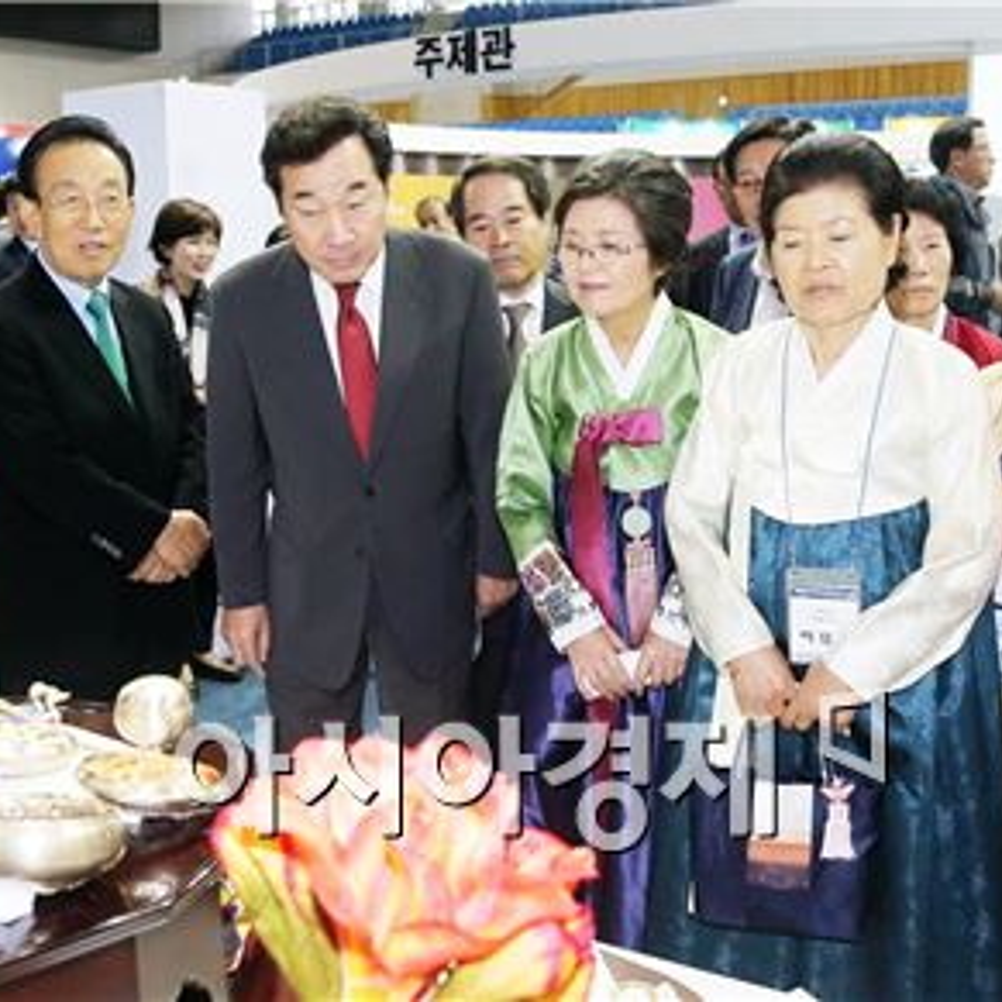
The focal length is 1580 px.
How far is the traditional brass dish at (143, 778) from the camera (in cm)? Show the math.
Opposite edges: (78, 772), (226, 790)
Real size ≈ 13.8 cm
Size in pixels = √((226 − 78)² + (790 − 772)²) = 149 px
Distance from the camera = focal length × real size ÷ size in pixels = 1580 × 13.8 ÷ 149 = 146.3 cm
